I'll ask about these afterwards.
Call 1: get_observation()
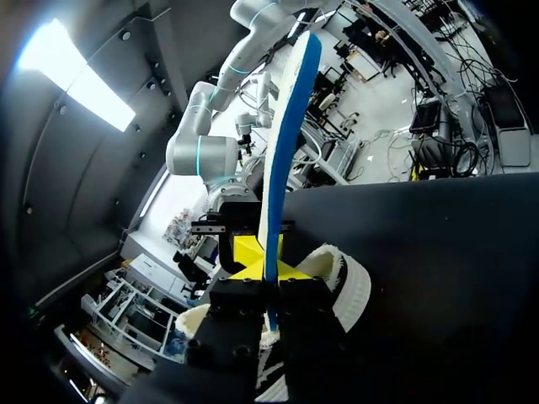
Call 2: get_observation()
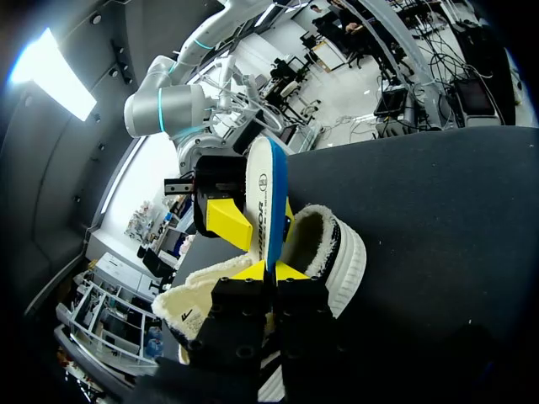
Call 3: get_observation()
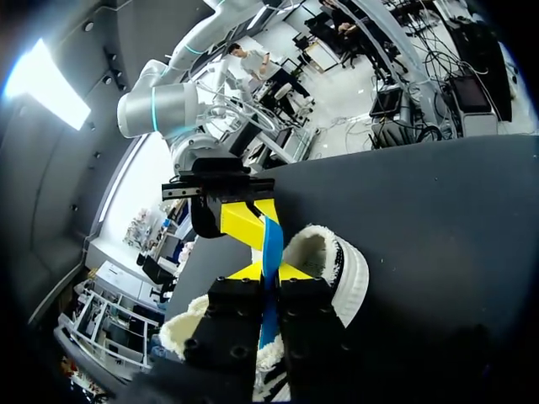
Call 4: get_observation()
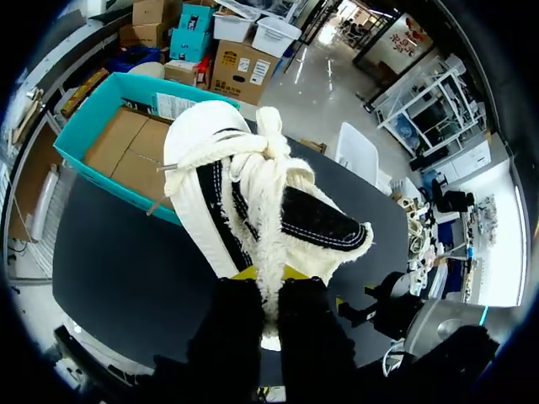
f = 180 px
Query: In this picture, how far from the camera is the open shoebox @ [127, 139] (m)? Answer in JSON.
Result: {"answer_m": 0.32}
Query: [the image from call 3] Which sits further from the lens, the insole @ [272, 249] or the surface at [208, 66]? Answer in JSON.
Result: {"answer": "surface at [208, 66]"}
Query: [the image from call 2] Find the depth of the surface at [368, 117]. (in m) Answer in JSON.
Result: {"answer_m": 1.41}
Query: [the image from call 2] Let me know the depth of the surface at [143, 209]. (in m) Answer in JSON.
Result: {"answer_m": 3.66}
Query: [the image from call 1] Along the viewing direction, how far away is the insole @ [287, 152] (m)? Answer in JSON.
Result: {"answer_m": 0.07}
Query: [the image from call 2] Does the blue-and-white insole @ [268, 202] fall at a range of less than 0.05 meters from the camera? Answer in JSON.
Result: {"answer": false}
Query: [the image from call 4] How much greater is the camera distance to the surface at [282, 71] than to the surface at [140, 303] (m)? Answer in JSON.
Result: {"answer_m": 1.73}
